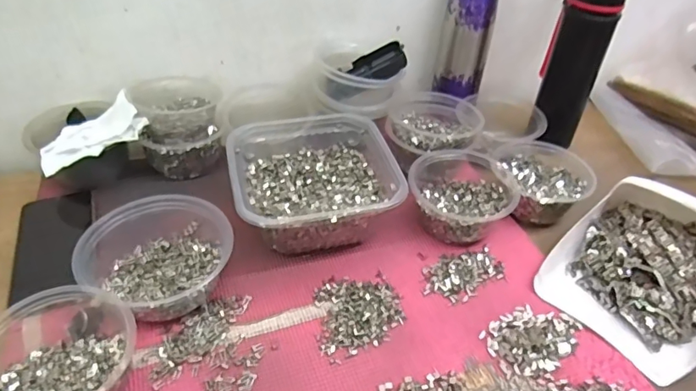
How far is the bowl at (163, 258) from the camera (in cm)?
48.5
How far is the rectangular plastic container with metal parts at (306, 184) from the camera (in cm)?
55.9
